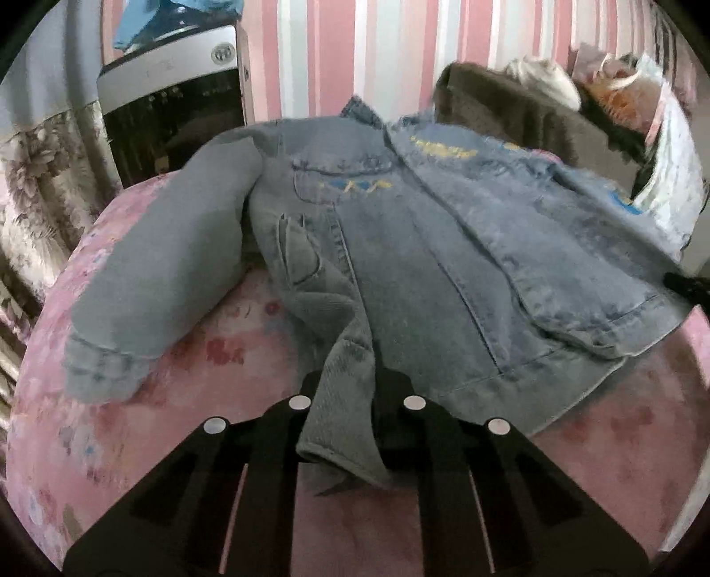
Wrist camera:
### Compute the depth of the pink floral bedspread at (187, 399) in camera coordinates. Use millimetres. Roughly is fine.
137

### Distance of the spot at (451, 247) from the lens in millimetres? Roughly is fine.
217

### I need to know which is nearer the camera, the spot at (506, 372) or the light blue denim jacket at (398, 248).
spot at (506, 372)

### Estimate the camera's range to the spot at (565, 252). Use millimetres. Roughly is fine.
217

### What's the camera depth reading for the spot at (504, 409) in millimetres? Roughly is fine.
123

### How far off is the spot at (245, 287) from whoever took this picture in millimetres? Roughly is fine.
205

